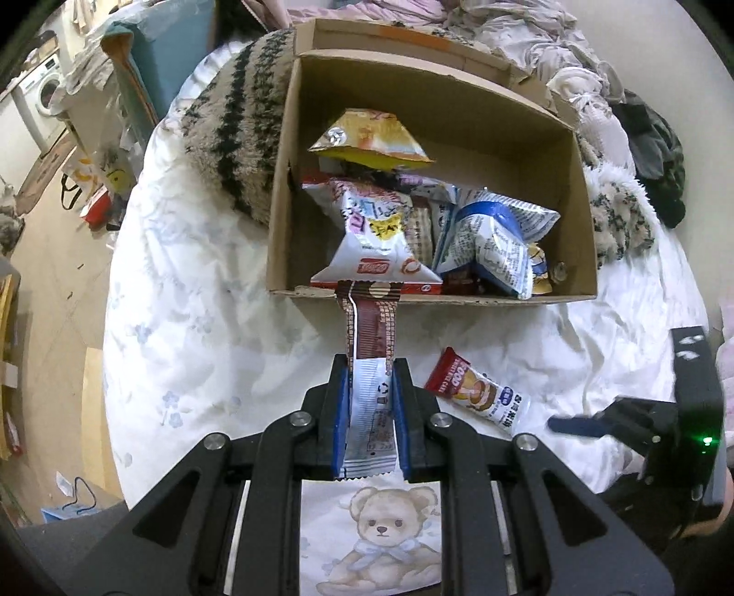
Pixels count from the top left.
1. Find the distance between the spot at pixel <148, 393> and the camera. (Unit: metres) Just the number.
0.18
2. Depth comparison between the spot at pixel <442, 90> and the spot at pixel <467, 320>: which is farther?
spot at pixel <467, 320>
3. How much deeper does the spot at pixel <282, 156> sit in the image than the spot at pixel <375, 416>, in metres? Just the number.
0.05
